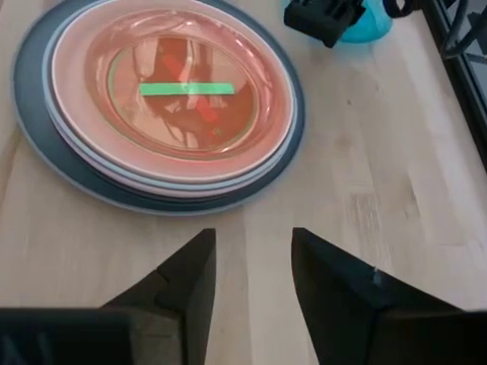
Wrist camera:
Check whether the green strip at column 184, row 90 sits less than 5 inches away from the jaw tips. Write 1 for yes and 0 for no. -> 0
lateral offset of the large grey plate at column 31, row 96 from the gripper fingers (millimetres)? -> 159 left
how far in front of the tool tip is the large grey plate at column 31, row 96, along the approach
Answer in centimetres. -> 16.9
